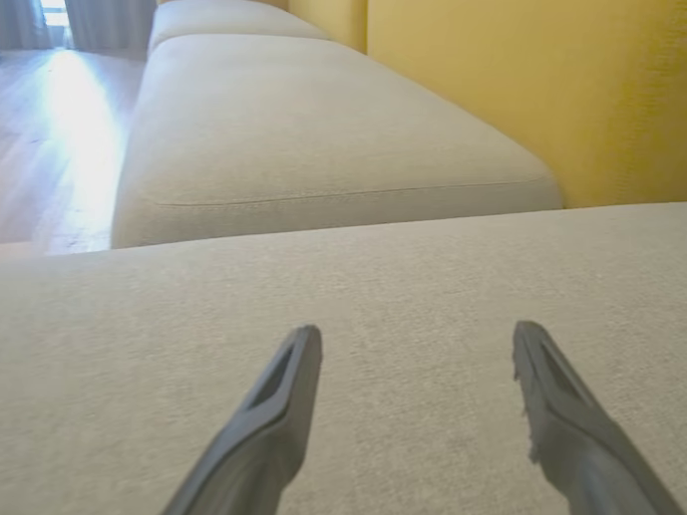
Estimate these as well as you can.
Q: For this image, determine the depth of the point at 487,391.
[a] 48.1 centimetres
[b] 10.2 centimetres
[c] 22.1 centimetres
A: [c]
Q: Could you tell me how far apart the point at 381,358 and the point at 487,391 really are?
[a] 5.6 centimetres
[b] 8.6 centimetres
A: [a]
Q: What's the spatial distance between the point at 552,417 and the point at 559,80?
[a] 37.6 centimetres
[b] 146.1 centimetres
[c] 74.1 centimetres
[d] 19.1 centimetres
A: [c]
